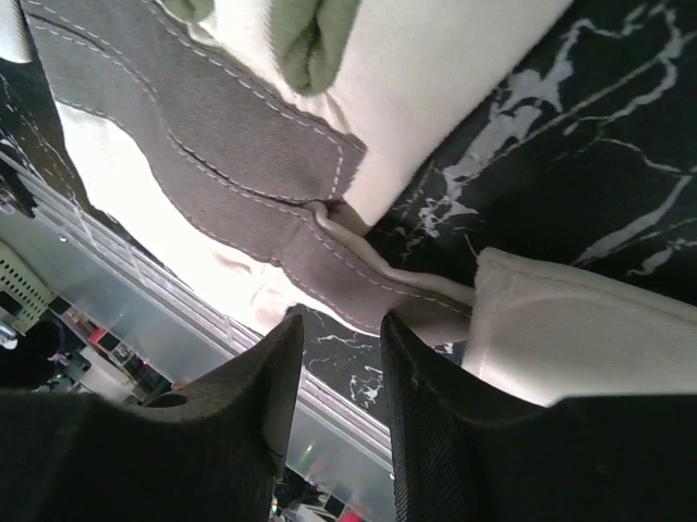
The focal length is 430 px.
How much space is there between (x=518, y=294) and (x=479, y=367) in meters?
0.037

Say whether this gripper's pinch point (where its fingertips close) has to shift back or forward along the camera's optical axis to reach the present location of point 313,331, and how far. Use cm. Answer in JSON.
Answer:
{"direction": "forward", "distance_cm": 8.2}

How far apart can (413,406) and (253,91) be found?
82 mm

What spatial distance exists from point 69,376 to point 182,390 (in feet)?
9.817

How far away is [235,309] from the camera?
22.4 centimetres

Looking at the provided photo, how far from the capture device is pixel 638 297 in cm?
9.1

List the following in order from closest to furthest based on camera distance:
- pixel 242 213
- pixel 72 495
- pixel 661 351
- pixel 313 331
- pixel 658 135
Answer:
1. pixel 72 495
2. pixel 658 135
3. pixel 661 351
4. pixel 242 213
5. pixel 313 331

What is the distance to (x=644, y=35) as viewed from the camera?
65 mm

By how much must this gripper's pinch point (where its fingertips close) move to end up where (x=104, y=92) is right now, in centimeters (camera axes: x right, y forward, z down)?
(-8.6, 0.3, -8.2)

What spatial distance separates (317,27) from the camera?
8.5 centimetres

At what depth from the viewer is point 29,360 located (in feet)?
7.625

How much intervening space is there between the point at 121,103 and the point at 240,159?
0.063m

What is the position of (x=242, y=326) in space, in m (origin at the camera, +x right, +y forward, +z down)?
(-0.075, 0.299, 0.043)

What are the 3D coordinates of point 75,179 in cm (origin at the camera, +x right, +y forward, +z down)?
(-17.1, 26.5, -5.4)

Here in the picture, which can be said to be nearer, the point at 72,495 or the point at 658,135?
the point at 72,495

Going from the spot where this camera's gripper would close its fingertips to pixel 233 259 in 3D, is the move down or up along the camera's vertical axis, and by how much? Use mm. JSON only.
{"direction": "up", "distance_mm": 22}

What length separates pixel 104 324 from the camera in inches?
28.35

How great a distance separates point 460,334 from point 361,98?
0.081 meters

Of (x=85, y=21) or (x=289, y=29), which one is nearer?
(x=289, y=29)

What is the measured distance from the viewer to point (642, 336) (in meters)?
0.095

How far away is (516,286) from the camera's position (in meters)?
0.105

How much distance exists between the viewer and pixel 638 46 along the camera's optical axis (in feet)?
0.219

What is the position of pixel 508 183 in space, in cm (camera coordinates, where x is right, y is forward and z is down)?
(3.7, 9.8, -1.9)

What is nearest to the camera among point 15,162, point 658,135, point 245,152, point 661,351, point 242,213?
point 658,135

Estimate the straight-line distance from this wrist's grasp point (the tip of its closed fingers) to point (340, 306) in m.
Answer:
0.007
